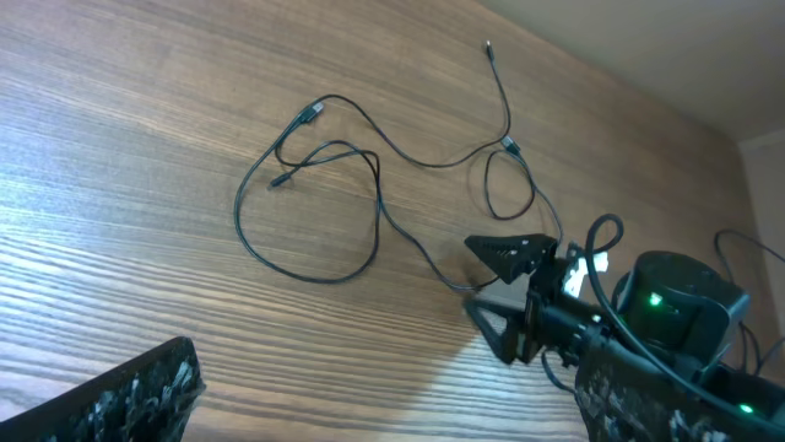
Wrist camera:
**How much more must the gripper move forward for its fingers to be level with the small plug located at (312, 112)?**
391 millimetres

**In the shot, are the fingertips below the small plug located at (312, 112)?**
yes

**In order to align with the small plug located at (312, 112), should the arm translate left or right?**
left

